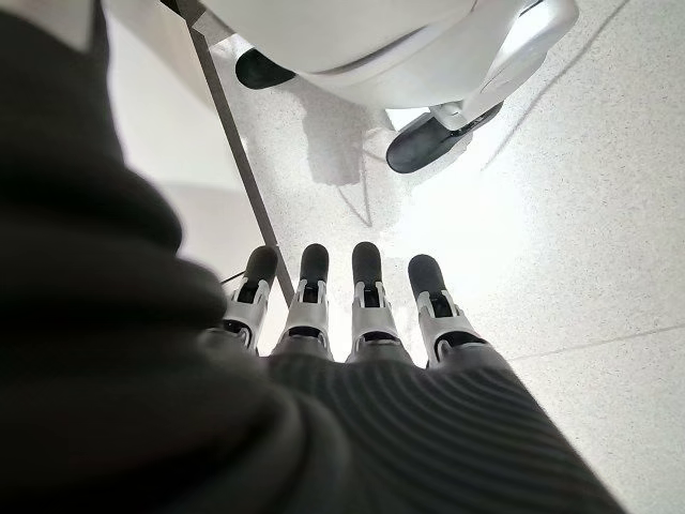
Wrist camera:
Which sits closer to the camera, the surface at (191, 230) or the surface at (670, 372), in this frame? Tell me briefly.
The surface at (191, 230), I think.
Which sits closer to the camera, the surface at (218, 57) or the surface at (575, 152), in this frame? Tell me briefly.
The surface at (575, 152), I think.
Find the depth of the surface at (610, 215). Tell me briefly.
Depth: 47.8 cm.
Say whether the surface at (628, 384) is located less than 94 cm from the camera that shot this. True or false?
true
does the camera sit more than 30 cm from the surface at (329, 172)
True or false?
true
